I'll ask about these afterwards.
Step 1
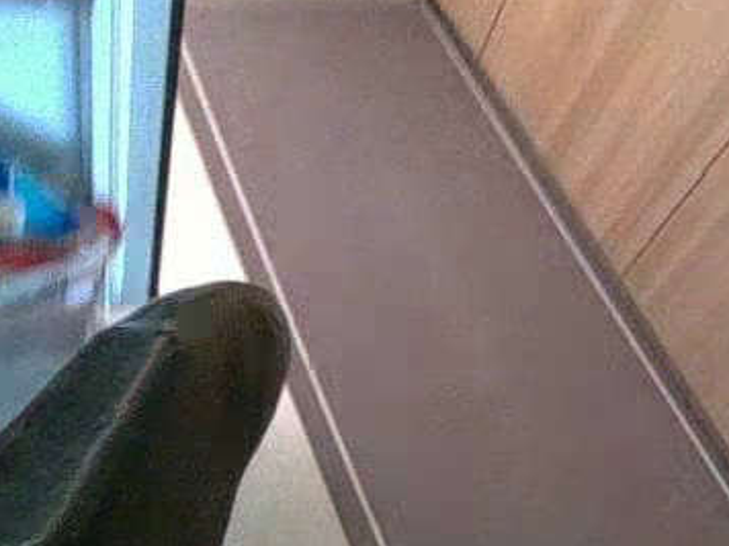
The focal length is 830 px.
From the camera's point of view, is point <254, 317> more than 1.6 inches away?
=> Yes
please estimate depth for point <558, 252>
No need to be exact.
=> 45 inches
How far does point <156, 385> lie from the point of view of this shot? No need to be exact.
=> 3 inches
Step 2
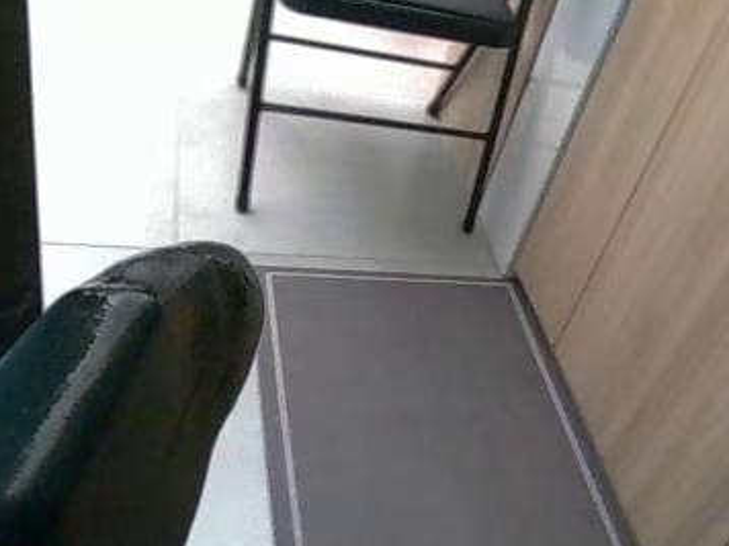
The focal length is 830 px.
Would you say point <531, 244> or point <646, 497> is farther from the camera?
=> Point <531, 244>
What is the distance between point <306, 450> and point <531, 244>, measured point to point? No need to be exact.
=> 22 inches
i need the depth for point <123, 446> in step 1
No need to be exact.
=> 3 inches
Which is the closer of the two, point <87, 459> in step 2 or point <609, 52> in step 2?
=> Point <87, 459> in step 2
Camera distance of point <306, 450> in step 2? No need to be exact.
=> 42 inches
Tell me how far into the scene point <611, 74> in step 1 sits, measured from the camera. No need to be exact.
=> 42 inches
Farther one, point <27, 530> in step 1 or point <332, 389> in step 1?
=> Point <332, 389> in step 1
